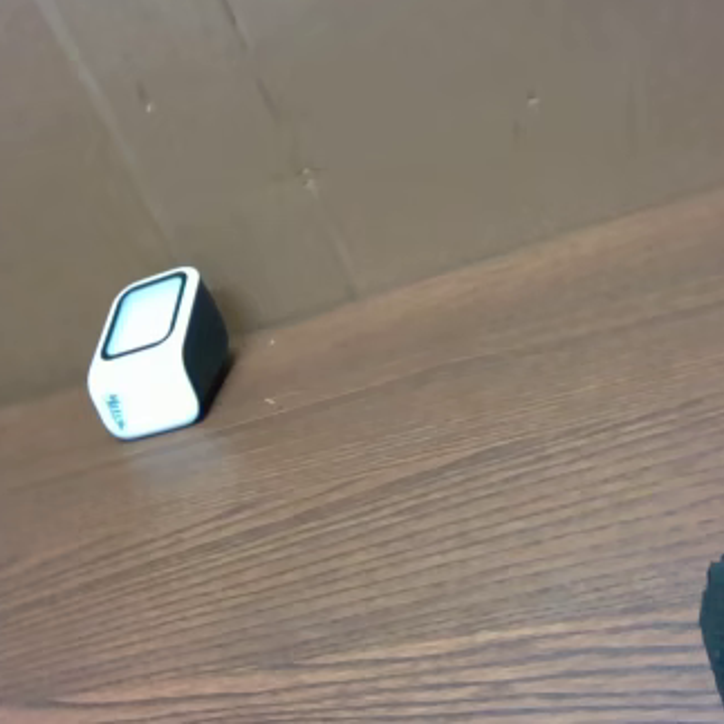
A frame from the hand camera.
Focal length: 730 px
[INFO] the scanner at 158,355 physical width: 122 millimetres
